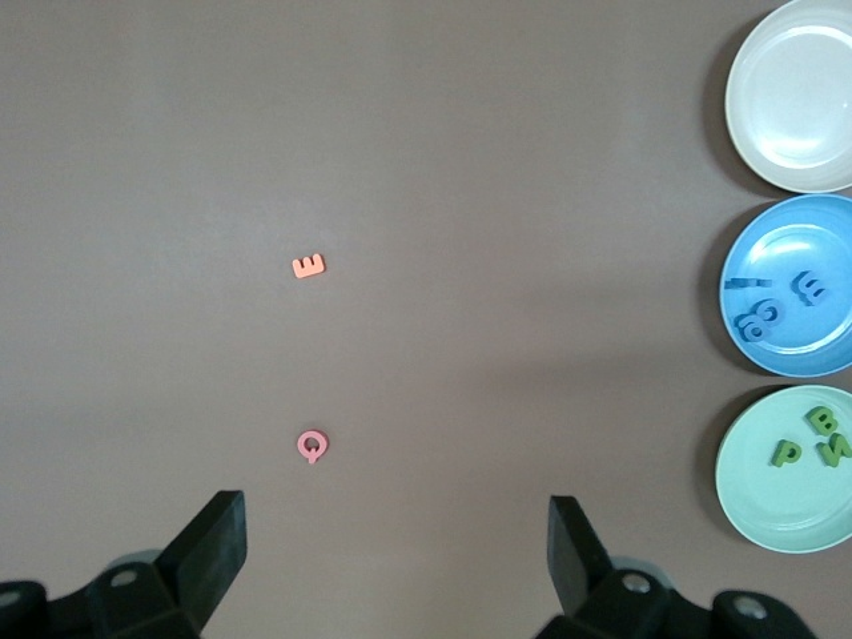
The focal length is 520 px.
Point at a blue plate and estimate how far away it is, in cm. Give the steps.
Position in the image: (786, 286)
Edge pixels: (786, 200), (786, 374)
Apparent span = 374 − 200 = 174 px
Actual span ≈ 19.0 cm
Distance = focal length × actual span / apparent span = 520 × 19.0 / 174 = 56.8 cm
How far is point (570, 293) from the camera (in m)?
0.576
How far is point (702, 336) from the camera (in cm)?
58.3
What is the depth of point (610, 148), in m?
0.557
